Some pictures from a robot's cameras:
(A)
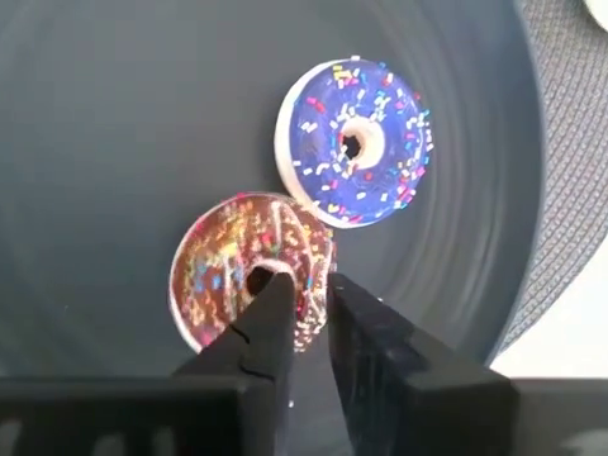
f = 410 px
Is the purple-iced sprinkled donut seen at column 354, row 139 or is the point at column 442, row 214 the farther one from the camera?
the point at column 442, row 214

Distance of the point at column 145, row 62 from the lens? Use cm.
10.4cm

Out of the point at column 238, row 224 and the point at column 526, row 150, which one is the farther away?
the point at column 526, row 150

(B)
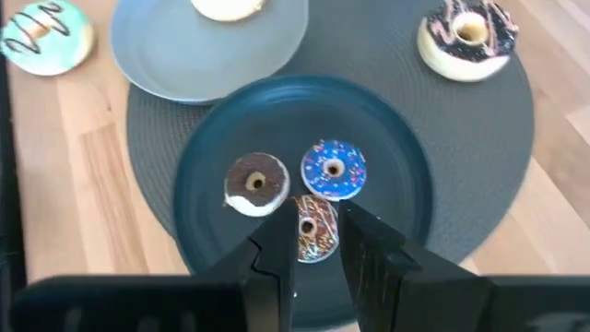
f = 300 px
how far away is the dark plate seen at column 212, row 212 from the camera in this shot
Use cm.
23.5cm

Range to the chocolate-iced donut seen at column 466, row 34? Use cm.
26.0cm

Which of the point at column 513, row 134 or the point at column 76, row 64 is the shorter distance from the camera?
the point at column 513, row 134

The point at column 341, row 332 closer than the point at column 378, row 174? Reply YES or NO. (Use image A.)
YES

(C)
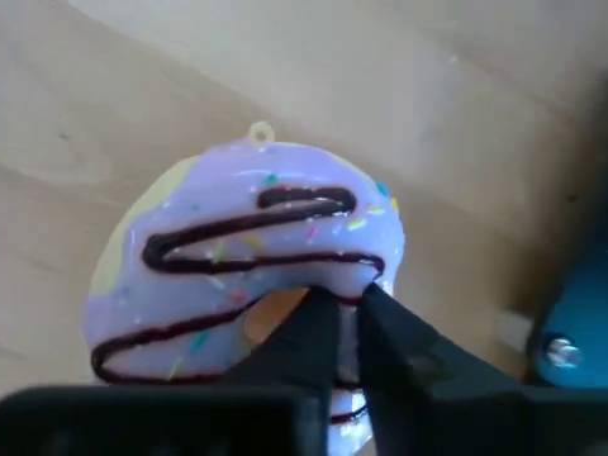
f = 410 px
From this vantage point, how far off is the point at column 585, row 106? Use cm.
14.4cm

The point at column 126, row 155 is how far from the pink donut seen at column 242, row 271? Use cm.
5.4cm

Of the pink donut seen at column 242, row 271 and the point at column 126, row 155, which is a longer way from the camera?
the point at column 126, row 155

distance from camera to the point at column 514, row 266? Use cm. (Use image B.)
21.9cm

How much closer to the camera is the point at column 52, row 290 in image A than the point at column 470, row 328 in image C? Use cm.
4.4cm

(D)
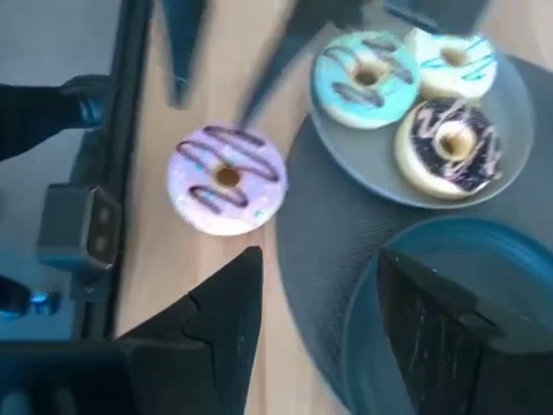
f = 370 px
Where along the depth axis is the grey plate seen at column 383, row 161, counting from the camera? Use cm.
29.3cm

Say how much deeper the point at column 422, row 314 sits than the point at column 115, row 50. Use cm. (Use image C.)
2.7cm

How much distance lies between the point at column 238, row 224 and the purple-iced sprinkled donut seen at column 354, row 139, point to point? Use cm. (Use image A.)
4.3cm

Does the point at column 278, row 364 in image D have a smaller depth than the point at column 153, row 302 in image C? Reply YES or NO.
NO

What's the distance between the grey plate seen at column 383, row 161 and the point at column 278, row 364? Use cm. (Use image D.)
16.9cm

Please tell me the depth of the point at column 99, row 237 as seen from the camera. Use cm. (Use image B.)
24.8cm

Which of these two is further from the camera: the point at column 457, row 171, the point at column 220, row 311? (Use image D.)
the point at column 457, row 171

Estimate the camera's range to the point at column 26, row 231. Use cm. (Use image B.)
25.5cm

